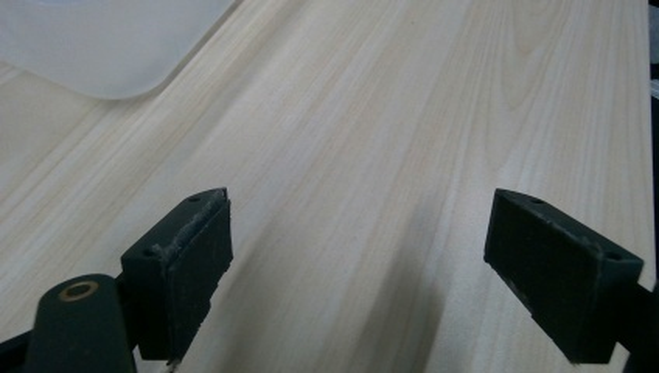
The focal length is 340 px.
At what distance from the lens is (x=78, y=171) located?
0.122 m

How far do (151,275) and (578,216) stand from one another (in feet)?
0.514

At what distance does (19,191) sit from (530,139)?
206 mm

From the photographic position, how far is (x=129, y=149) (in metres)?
0.129

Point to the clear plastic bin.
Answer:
(101, 39)

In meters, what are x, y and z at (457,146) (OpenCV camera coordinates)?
(0.057, -0.017, 0.147)

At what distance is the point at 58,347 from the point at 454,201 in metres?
0.126

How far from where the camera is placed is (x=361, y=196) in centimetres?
13.1

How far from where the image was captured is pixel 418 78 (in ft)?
0.537

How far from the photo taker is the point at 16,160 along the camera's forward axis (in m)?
0.121

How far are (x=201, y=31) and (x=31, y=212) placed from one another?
9.9 centimetres

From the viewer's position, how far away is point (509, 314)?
11.6cm

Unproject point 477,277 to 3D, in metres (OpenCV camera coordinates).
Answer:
(0.054, 0.033, 0.121)

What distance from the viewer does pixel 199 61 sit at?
15.3cm

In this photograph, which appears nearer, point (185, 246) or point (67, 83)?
point (185, 246)

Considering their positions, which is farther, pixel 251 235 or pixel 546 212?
pixel 251 235

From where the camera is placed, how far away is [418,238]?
12.6 centimetres

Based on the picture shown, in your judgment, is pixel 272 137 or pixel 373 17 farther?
pixel 373 17
